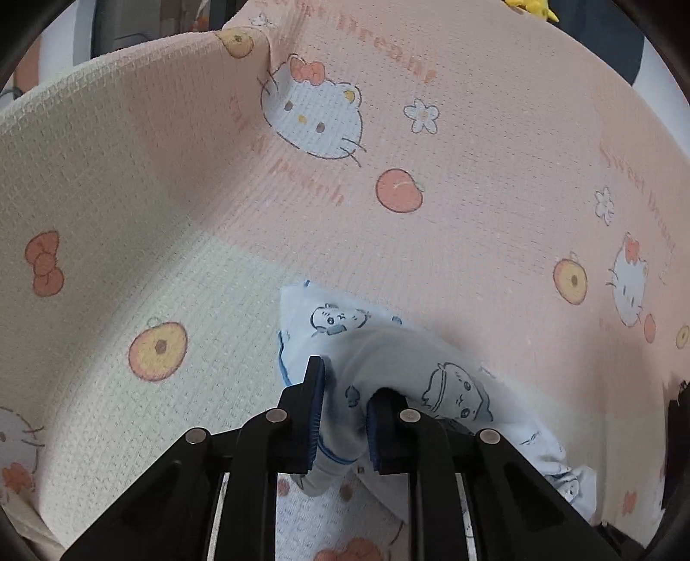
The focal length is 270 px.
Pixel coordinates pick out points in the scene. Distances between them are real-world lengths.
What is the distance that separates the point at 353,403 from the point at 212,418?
11.6 cm

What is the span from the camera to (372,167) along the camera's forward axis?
30.4 cm

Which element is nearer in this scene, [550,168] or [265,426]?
[265,426]

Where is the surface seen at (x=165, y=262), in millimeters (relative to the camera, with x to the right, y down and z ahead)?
(-174, -29, 218)

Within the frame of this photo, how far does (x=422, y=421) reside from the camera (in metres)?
0.074

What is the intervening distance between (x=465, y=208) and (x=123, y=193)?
362 millimetres

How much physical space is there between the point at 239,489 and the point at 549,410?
261mm

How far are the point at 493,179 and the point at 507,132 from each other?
0.078 meters

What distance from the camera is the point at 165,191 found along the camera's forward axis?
202 millimetres

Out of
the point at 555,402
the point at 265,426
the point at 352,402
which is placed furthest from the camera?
the point at 555,402

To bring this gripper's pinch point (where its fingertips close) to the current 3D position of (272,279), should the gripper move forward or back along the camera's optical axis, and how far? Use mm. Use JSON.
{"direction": "forward", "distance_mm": 104}

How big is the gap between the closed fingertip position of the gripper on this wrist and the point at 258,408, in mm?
79

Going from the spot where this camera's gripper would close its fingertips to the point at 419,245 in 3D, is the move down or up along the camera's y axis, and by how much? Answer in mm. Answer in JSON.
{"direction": "up", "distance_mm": 84}

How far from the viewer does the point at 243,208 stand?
10.59 inches

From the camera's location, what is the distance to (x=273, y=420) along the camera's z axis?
74mm

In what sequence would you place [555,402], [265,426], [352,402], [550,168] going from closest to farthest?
[265,426] < [352,402] < [555,402] < [550,168]

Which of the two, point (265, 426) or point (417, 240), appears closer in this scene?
point (265, 426)

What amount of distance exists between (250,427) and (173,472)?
0.095 ft

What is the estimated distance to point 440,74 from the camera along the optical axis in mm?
250

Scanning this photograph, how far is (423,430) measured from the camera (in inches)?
2.72

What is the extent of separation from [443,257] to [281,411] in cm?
24.0

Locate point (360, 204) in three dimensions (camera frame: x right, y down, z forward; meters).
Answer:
(0.020, -0.100, 0.295)

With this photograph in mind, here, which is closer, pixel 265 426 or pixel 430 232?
pixel 265 426

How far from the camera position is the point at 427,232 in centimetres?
28.1

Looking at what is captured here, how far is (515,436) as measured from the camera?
9.5 centimetres

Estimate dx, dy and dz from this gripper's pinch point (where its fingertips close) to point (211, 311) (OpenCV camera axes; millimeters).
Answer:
(-110, -18, 72)

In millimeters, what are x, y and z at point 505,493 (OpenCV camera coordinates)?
(40, 50, 42)
